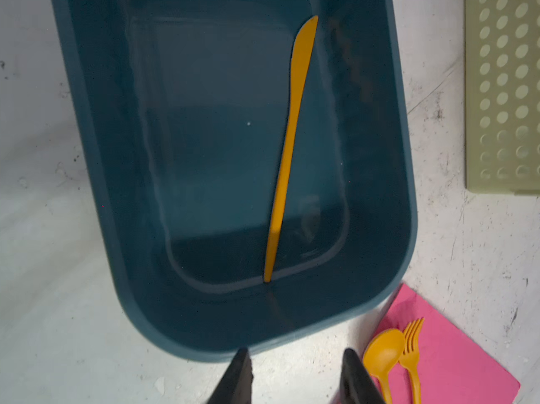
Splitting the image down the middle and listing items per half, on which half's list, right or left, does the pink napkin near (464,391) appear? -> right
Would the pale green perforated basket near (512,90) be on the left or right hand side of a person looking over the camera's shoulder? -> right
